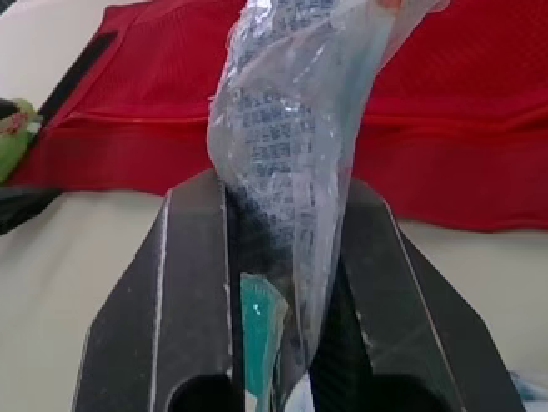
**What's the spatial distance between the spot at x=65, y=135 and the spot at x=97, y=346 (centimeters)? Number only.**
37.6

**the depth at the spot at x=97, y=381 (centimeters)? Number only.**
6.1

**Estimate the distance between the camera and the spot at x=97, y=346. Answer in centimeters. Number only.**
6.3

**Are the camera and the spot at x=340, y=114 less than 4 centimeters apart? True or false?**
False.

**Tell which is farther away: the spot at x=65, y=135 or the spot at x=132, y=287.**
spot at x=65, y=135

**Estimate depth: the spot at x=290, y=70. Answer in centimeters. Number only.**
7.7

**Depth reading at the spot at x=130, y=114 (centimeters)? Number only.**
38.8

